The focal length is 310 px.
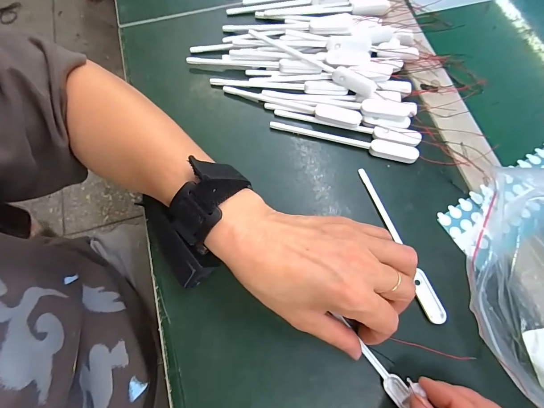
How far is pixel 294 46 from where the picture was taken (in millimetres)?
323

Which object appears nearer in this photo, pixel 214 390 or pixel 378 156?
pixel 214 390

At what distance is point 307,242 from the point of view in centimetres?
20.5

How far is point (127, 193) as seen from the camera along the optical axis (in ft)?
3.474

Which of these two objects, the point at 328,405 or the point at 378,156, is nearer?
the point at 328,405

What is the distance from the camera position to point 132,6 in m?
0.370

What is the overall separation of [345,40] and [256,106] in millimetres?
114

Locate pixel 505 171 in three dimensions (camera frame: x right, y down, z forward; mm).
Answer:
(221, -31, 291)

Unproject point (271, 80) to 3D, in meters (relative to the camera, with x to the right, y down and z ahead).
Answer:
(-0.001, -0.131, 0.326)

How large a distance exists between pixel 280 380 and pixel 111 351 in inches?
7.62

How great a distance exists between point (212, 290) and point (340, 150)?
0.181 m

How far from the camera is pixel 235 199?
0.714 ft

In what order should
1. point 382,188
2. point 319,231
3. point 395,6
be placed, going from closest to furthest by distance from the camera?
point 319,231 → point 382,188 → point 395,6

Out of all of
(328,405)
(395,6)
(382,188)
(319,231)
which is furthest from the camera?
(395,6)

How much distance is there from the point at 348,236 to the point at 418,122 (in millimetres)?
173

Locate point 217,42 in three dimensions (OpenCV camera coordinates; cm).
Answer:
(-6.2, -18.3, 34.7)

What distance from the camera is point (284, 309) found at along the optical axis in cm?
20.6

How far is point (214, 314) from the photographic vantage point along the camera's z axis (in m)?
0.257

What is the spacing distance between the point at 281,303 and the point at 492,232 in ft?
0.669

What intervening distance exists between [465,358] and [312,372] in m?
0.121

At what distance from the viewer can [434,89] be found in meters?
0.323

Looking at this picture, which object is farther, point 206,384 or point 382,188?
point 382,188

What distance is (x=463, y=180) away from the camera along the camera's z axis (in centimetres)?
29.3
